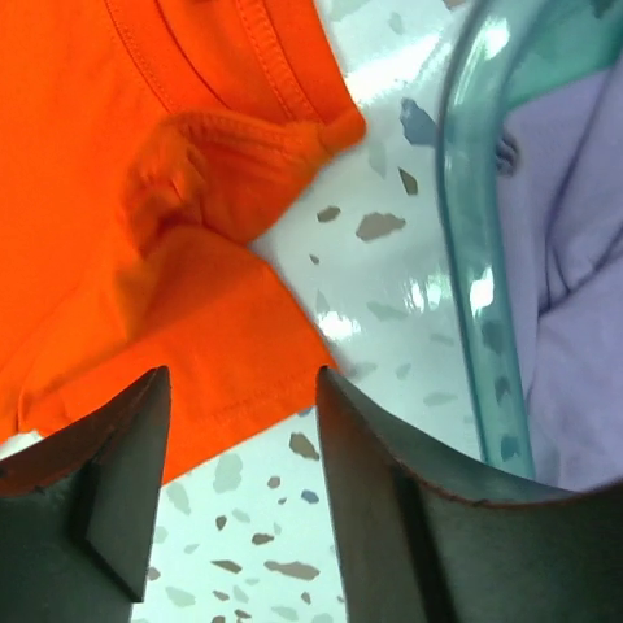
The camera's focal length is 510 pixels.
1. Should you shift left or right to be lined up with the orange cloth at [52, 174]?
left
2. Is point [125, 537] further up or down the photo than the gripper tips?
down
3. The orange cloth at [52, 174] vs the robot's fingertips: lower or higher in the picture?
higher
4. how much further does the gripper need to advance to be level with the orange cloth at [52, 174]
0.128 m
